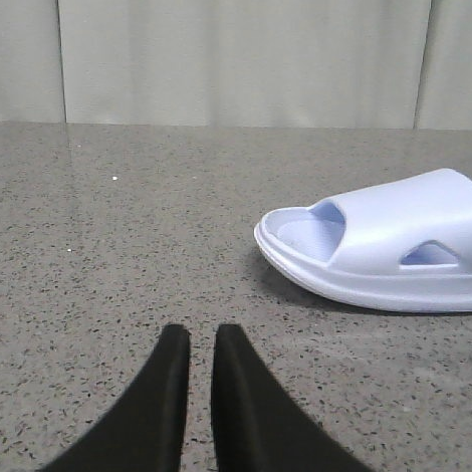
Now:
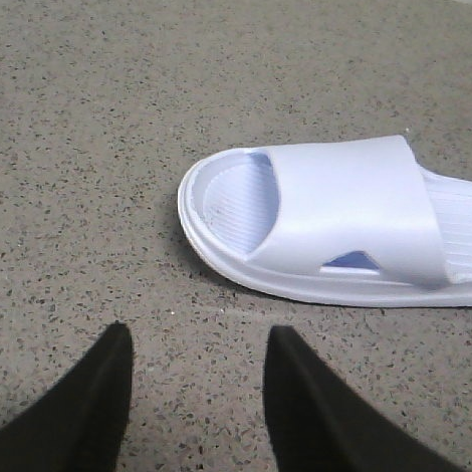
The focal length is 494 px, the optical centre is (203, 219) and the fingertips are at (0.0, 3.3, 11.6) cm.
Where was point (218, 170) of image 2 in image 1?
[286, 220]
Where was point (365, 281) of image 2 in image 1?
[447, 276]
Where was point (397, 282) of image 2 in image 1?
out of view
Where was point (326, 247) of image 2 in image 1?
[399, 240]
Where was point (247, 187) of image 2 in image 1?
[314, 234]
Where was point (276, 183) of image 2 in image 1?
[340, 216]
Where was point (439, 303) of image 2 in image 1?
out of view
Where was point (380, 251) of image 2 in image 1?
[450, 237]
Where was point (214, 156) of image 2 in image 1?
[280, 208]
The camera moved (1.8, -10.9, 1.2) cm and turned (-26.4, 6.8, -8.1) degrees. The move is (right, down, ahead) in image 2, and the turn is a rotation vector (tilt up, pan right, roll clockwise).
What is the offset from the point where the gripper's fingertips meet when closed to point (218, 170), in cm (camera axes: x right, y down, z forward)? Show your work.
In image 1: (286, 220)
Lens distortion: small
Without the rotation = (286, 220) rotated by (26.4, -6.8, 8.1) degrees = (248, -13)
Parallax in y = -13 − 170 = -183 px
Pixels from centre = -13 − 219 = -232 px
Depth = (focal length × move down − pixels from centre × move ahead) ÷ parallax = (494 × (-10.9) − (-232) × 1.2) ÷ (-183) = (-5384.6 − (-278.4)) ÷ (-183) = -5106.2 ÷ (-183) = 27.9 cm
Right of the camera = (x − centre x) × depth ÷ focal length = (218 − 203) × 27.9 ÷ 494 = 0.8 cm
Down from the camera = (y − centre y) × depth ÷ focal length = (170 − 219) × 27.9 ÷ 494 = -2.8 cm
From the fingertips = (right, down, depth) − fingertips = (0.8, -2.8, 27.9) − (0.0, 3.3, 11.6) = (0.8, -6.1, 16.3) cm
Between the fingers? no
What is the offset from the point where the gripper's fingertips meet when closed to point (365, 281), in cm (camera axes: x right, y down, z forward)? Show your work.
In image 1: (447, 276)
Lens distortion: small
Without the rotation = (447, 276) rotated by (26.4, -6.8, 8.1) degrees = (391, 75)
Parallax in y = 75 − 281 = -206 px
Pixels from centre = 75 − 219 = -144 px
Depth = (focal length × move down − pixels from centre × move ahead) ÷ parallax = (494 × (-10.9) − (-144) × 1.2) ÷ (-206) = (-5384.6 − (-172.8)) ÷ (-206) = -5211.8 ÷ (-206) = 25.3 cm
Right of the camera = (x − centre x) × depth ÷ focal length = (365 − 203) × 25.3 ÷ 494 = 8.3 cm
Down from the camera = (y − centre y) × depth ÷ focal length = (281 − 219) × 25.3 ÷ 494 = 3.2 cm
From the fingertips = (right, down, depth) − fingertips = (8.3, 3.2, 25.3) − (0.0, 3.3, 11.6) = (8.3, -0.1, 13.7) cm
Between the fingers? no
